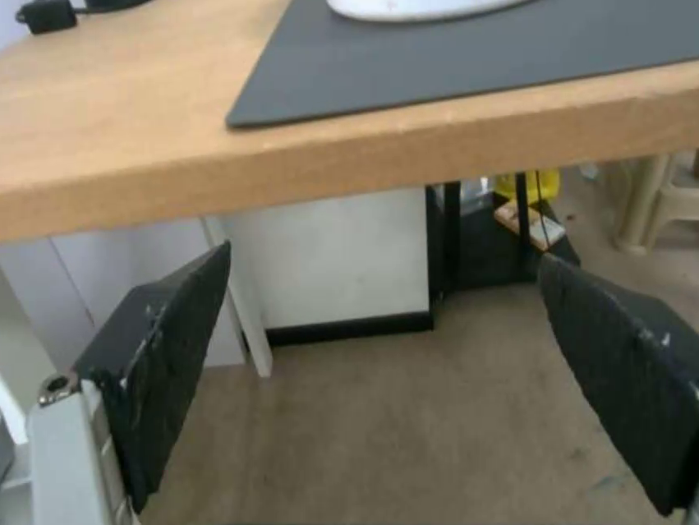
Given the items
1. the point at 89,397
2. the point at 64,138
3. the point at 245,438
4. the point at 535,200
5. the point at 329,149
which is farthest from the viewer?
the point at 535,200

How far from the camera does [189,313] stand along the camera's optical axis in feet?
0.339

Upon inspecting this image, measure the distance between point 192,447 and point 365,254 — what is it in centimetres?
58.1

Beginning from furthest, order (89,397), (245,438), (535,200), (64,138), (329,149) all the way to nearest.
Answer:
(535,200) → (245,438) → (64,138) → (329,149) → (89,397)

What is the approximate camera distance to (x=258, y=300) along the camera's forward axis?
3.675 feet

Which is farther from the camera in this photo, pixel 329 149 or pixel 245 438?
pixel 245 438

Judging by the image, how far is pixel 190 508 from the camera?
91.6 cm

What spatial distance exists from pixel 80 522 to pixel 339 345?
109.7 cm

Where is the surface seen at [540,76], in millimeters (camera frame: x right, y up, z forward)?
(92, 68, 193)

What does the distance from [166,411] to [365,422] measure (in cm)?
92.7

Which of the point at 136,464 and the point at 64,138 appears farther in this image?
the point at 64,138

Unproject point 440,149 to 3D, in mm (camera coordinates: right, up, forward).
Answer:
(43, 40, 188)

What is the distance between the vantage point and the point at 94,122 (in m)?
0.252

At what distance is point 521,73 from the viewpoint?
0.198 m

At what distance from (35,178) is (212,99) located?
9.9 centimetres

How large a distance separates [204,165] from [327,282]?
893 mm

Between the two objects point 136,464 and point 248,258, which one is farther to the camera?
point 248,258

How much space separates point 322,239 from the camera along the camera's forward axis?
102.8 centimetres

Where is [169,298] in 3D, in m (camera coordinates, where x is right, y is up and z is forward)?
(-0.044, -0.007, 0.098)

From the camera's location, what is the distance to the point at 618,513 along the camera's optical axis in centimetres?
75.0

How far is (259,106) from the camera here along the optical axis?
21.6 centimetres

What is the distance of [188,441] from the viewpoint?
1.033m

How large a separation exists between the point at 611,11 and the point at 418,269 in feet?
2.701
